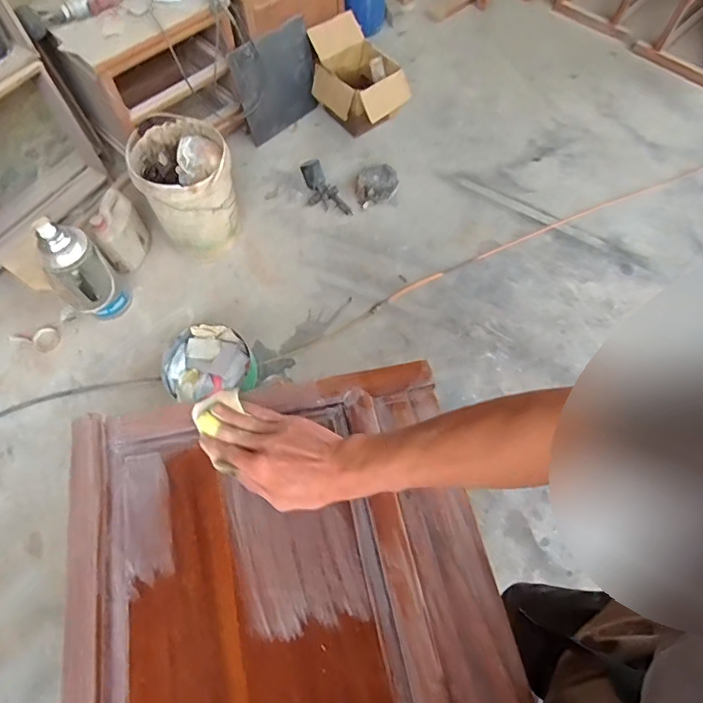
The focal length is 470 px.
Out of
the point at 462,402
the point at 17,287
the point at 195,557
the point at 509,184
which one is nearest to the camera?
the point at 195,557

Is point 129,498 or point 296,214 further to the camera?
point 296,214

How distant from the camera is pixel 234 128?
1.838 m

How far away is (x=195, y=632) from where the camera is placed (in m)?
0.449

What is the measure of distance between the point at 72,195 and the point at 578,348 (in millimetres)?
1838

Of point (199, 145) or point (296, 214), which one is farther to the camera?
point (296, 214)

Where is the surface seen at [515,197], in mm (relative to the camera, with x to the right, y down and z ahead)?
(605, -569, 1747)

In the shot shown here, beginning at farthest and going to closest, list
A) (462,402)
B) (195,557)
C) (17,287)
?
(17,287)
(462,402)
(195,557)

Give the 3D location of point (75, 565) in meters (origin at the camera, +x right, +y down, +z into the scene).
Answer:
(-0.269, 0.208, 0.462)

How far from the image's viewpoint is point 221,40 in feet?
5.219

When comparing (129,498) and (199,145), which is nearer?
(129,498)

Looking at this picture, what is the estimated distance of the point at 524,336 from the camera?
1.500 metres

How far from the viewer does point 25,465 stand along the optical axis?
136.0 centimetres

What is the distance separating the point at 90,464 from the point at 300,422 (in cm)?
23.0

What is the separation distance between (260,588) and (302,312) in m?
1.165

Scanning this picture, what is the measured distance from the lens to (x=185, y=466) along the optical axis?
1.707ft

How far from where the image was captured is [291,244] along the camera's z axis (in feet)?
5.848

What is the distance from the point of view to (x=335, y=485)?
45.9cm

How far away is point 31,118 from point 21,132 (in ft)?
0.204

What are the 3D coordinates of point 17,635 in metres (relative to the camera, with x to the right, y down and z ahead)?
(-0.826, 0.703, 1.174)

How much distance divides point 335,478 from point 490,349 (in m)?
1.133

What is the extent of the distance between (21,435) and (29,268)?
570 millimetres

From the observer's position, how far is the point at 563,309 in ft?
5.047
